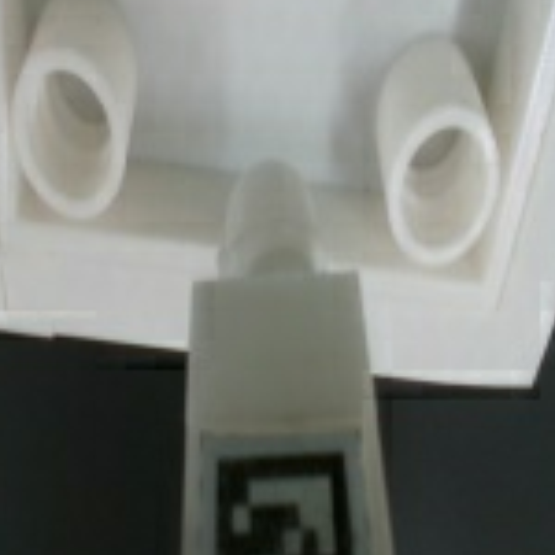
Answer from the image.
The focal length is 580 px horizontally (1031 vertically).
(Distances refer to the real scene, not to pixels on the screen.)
(1) What distance separates pixel (209, 120) from pixel (327, 142)?
Solution: Around 1.6 inches.
(2) Please tell me the depth of pixel (53, 94) as seen from the camera.
Solution: Around 7.4 inches.
(3) Pixel (153, 212) to pixel (72, 5), how far?
Solution: Around 1.7 inches.
(4) closest to cam between pixel (327, 142) and pixel (72, 5)?
Solution: Pixel (72, 5).
(5) If I'm looking through this camera, how far away is pixel (209, 120)?
Solution: Around 7.9 inches.
(6) Work out how far pixel (153, 212) is from the camera's viewpoint.
Solution: Around 7.6 inches.
(7) From where this photo was taken, how far away is pixel (416, 42)?
Solution: Around 7.6 inches.
(8) Q: distance between pixel (416, 42) and pixel (53, 94)?
Solution: Around 4.6 inches.
